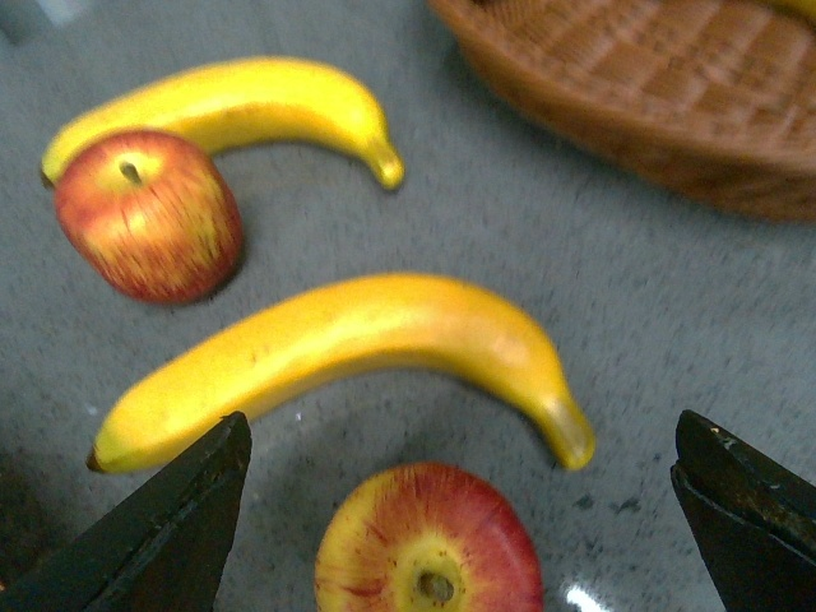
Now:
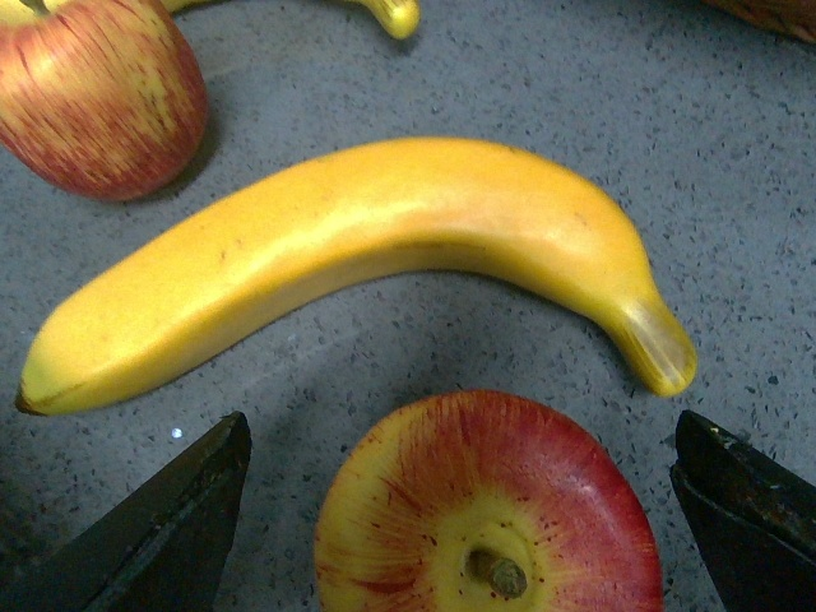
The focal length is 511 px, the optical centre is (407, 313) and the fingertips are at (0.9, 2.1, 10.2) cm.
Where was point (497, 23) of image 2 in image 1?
[464, 173]
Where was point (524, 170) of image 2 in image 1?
[473, 300]
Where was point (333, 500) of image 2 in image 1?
[330, 533]
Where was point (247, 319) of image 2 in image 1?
[267, 402]
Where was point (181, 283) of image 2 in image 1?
[222, 377]
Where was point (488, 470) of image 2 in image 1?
[432, 516]
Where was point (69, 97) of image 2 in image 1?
[151, 241]
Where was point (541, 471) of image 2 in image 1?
[465, 517]
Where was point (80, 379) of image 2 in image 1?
[142, 446]
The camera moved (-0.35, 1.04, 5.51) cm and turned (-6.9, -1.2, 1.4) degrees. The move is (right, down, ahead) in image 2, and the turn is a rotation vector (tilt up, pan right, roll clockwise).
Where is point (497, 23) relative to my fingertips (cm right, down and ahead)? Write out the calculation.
In image 1: (464, 173)
Lens distortion: small
With the camera's turn undone = (464, 173) rotated by (6.9, 1.2, -1.4) degrees = (473, 102)
Shift in y = 102 - 23 = 79 px
Pixels from centre = 102 - 313 = -211 px
Depth = (focal length * move down - pixels from centre * move ahead) / shift = (511 * 1.04 - (-211) * 5.51) / 79 = (531.44 - (-1162.61)) / 79 = 1694.05 / 79 = 21.4 cm
Right of the camera ~ 3.8 cm
Down from the camera ~ -12.3 cm
Offset = (right, down, depth) - fingertips = (3.8, -12.3, 21.4) - (0.9, 2.1, 10.2) = (2.9, -14.4, 11.2) cm
Between the fingers? no
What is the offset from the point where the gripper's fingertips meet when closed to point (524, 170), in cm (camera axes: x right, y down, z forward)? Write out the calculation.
In image 1: (473, 300)
Lens distortion: small
With the camera's turn undone = (473, 300) rotated by (6.9, 1.2, -1.4) degrees = (484, 236)
Shift in y = 236 - 170 = 66 px
Pixels from centre = 236 - 313 = -77 px
Depth = (focal length * move down - pixels from centre * move ahead) / shift = (511 * 1.04 - (-77) * 5.51) / 66 = (531.44 - (-424.27)) / 66 = 955.71 / 66 = 14.5 cm
Right of the camera = (x - centre x) * depth / focal length = (524 - 407) * 14.5 / 511 = 3.3 cm
Down from the camera = (y - centre y) * depth / focal length = (170 - 313) * 14.5 / 511 = -4.1 cm
Offset = (right, down, depth) - fingertips = (3.3, -4.1, 14.5) - (0.9, 2.1, 10.2) = (2.4, -6.2, 4.3) cm
Between the fingers? no
